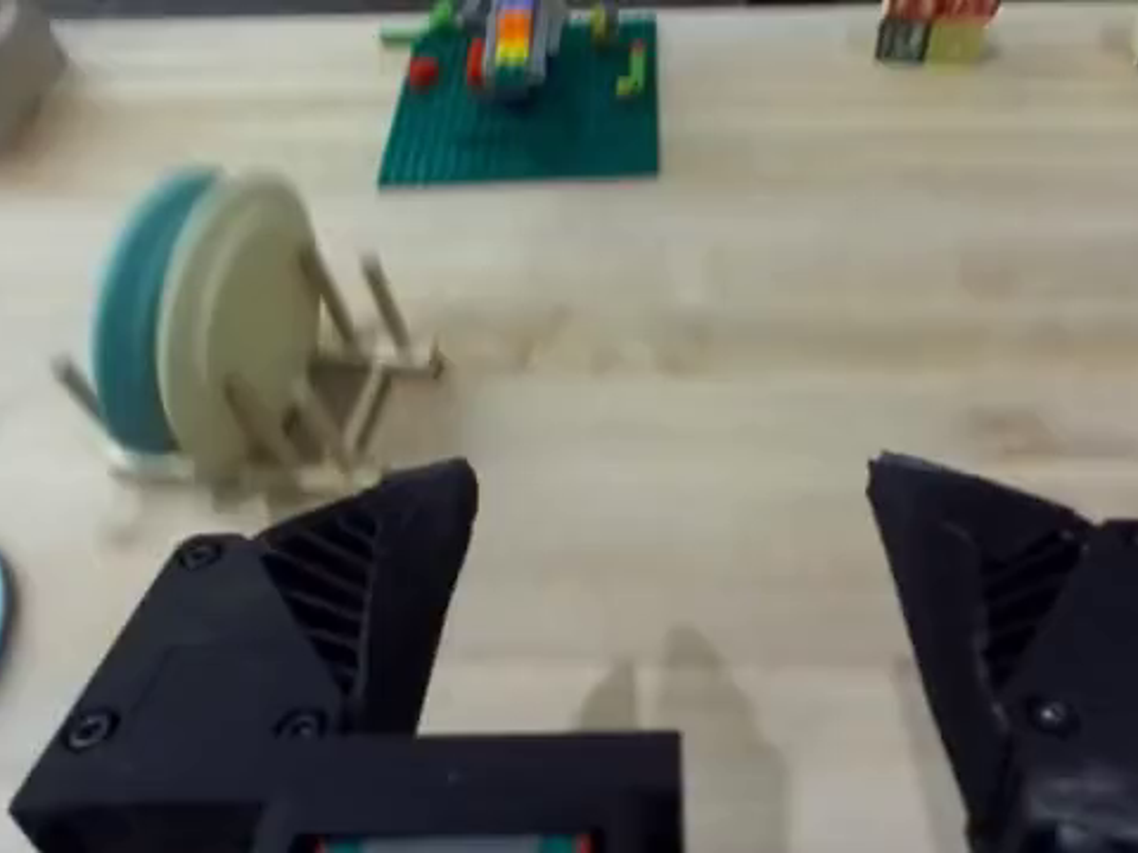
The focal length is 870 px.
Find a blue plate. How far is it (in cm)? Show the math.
Location: (126, 321)
Opposite edges: (125, 446), (166, 179)
Size in pixels = √((166 - 125)² + (446 - 179)²) = 270 px
Physical size ≈ 9.9 cm
Depth = focal length × physical size / size in pixels = 870 × 9.9 / 270 = 31.9 cm
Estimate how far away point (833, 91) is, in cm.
53.1
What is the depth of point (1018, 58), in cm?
54.5
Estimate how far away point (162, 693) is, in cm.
11.2
